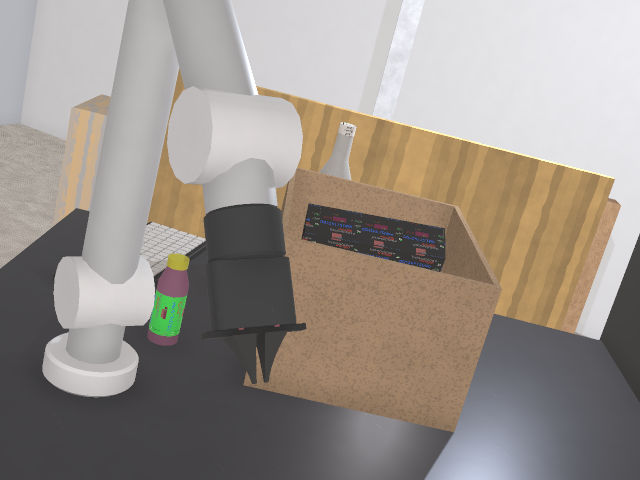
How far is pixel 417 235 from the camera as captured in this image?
125.1 cm

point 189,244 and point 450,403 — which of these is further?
point 189,244

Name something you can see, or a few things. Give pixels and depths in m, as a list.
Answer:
- bottle (169, 301): 1.214 m

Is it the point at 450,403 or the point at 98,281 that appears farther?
the point at 450,403

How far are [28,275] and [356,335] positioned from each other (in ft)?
1.77

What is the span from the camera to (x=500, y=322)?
1.66 m

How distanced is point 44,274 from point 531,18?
2756 millimetres

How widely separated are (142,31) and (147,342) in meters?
0.48

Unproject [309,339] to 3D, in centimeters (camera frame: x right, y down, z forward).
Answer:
(-1.4, 13.3, 116.2)

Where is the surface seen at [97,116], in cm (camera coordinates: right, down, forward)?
(-66.9, -37.1, 260.3)

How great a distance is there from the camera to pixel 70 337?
1.07 meters

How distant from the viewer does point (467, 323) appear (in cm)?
115.3

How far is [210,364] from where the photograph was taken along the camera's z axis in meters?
1.22

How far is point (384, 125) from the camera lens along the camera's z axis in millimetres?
1921

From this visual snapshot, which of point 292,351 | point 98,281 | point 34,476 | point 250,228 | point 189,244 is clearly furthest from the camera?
point 189,244

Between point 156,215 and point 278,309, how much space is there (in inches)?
50.57

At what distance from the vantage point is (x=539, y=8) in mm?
3566

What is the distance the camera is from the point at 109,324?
1057mm
